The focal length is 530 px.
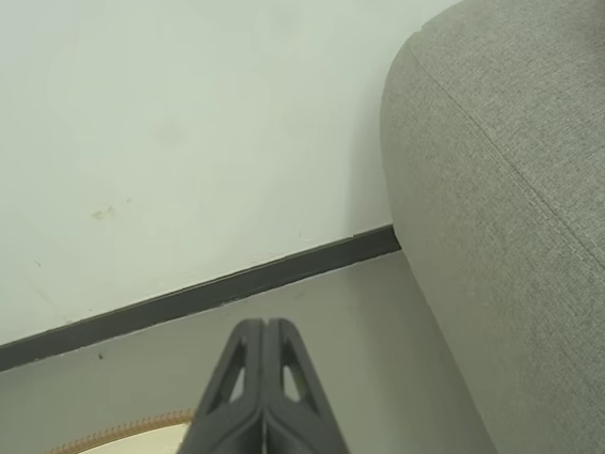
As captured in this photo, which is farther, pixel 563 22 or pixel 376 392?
pixel 376 392

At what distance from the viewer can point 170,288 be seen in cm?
78.5

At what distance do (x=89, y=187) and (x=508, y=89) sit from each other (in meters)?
0.515

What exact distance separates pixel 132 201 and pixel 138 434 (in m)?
0.327

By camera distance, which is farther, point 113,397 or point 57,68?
point 113,397

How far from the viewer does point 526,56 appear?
0.382m

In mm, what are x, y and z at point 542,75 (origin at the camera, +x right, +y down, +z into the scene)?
(153, -95, 357)

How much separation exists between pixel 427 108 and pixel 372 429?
0.345 metres

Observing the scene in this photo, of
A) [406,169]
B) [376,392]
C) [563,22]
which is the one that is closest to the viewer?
[563,22]

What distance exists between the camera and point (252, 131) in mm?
665

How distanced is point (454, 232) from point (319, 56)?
319 millimetres

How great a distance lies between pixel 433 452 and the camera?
52.8 cm

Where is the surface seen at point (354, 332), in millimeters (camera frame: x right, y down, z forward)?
(72, 140, 692)

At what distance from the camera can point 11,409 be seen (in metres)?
0.759

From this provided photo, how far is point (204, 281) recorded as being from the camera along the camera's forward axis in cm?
78.6

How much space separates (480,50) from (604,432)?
30.0cm

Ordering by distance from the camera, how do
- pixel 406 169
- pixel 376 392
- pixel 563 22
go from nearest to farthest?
pixel 563 22 < pixel 406 169 < pixel 376 392

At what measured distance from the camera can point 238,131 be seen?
26.09 inches

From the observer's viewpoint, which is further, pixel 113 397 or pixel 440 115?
pixel 113 397

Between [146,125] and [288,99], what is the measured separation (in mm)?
170

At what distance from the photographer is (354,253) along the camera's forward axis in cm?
78.4

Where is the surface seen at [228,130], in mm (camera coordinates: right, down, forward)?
(-88, -115, 661)

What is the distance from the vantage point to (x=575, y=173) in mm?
284
